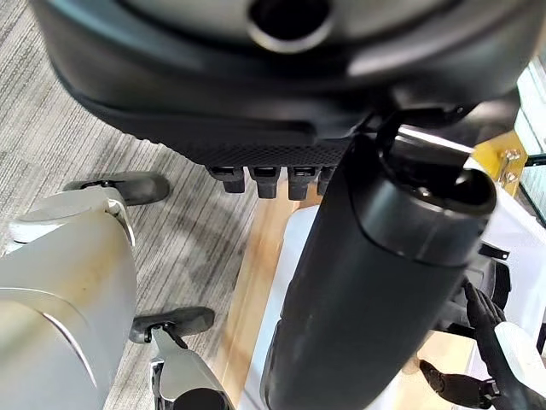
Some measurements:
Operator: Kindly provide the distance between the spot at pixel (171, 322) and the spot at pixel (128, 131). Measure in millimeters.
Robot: ~589 mm
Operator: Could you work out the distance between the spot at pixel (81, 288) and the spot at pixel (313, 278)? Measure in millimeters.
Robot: ~174 mm
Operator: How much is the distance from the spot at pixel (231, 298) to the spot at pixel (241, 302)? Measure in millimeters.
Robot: ~60 mm
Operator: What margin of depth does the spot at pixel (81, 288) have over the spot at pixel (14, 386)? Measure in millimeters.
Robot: ~65 mm
